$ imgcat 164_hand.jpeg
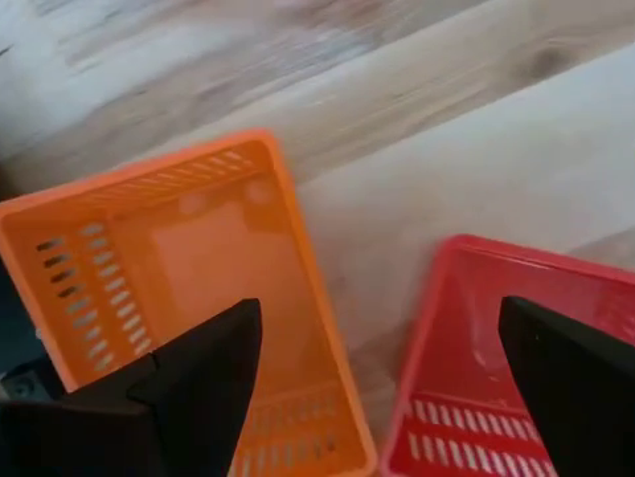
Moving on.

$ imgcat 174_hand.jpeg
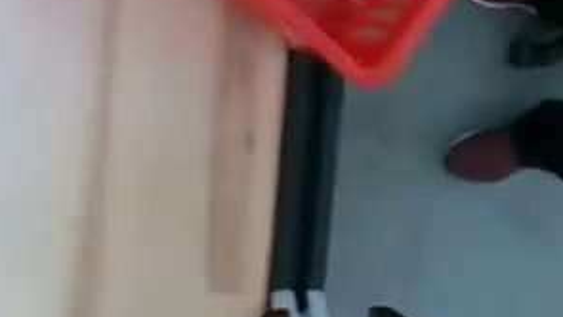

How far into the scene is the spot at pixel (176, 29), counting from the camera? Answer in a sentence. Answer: Relative to the camera, the spot at pixel (176, 29) sits at a depth of 21 centimeters.
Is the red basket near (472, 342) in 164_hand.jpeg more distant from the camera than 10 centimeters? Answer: yes
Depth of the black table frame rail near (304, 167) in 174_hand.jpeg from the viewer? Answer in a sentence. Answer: The estimated depth of the black table frame rail near (304, 167) in 174_hand.jpeg from the camera is 22 centimeters.
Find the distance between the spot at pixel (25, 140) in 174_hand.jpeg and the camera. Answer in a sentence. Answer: The z-distance from the camera to the spot at pixel (25, 140) in 174_hand.jpeg is 19 centimeters.
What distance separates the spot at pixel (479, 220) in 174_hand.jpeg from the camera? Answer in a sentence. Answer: The estimated depth of the spot at pixel (479, 220) in 174_hand.jpeg from the camera is 111 centimeters.
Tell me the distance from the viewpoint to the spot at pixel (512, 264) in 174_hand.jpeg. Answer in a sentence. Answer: Relative to the camera, the spot at pixel (512, 264) in 174_hand.jpeg sits at a depth of 115 centimeters.
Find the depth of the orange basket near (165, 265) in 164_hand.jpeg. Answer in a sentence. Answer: The depth of the orange basket near (165, 265) in 164_hand.jpeg is 23 centimeters.
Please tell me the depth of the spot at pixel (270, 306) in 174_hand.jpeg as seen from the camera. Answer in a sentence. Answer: Judging by eye, the spot at pixel (270, 306) in 174_hand.jpeg is 22 centimeters from the camera.
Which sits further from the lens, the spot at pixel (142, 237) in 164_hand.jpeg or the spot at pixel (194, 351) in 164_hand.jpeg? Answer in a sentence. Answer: Between the spot at pixel (142, 237) in 164_hand.jpeg and the spot at pixel (194, 351) in 164_hand.jpeg, the one that lies farther from the camera is the spot at pixel (142, 237) in 164_hand.jpeg.
